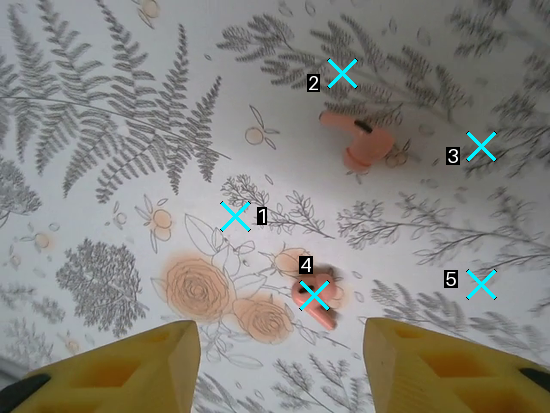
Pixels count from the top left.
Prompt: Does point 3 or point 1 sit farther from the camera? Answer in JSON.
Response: {"value": "point 1"}

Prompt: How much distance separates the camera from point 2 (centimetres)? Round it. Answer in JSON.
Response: {"value_cm": 14}

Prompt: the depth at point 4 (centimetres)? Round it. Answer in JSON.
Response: {"value_cm": 16}

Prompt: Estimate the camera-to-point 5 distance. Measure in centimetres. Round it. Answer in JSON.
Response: {"value_cm": 16}

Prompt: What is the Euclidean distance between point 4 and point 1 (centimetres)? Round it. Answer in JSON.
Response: {"value_cm": 5}

